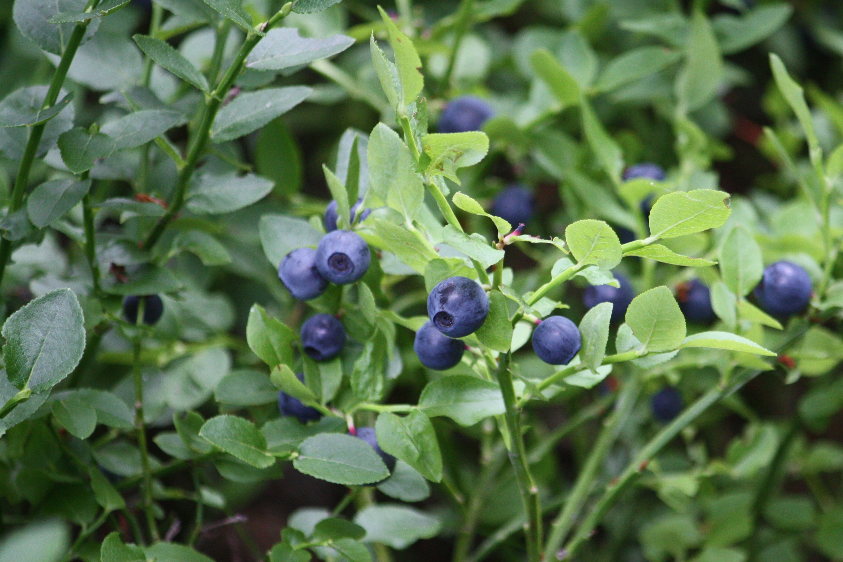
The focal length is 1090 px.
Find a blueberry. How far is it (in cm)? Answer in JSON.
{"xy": [458, 307], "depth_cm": 14.9}
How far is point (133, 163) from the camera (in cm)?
21.2
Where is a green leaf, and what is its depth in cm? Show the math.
Location: (293, 49)
Edge pixels: (246, 57), (353, 41)
Apparent size = sqrt((353 - 246)^2 + (57 - 41)^2) = 108 px
True size: about 1.7 cm
Distance = focal length * true size / apparent size = 1090 * 1.7 / 108 = 17.2 cm
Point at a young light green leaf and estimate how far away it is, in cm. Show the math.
Location: (340, 460)
Edge pixels: (299, 452), (389, 471)
Apparent size = sqrt((389 - 299)^2 + (471 - 452)^2) = 92 px
True size: about 1.4 cm
Distance = focal length * true size / apparent size = 1090 * 1.4 / 92 = 16.6 cm
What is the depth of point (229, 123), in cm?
18.2
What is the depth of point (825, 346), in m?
0.209
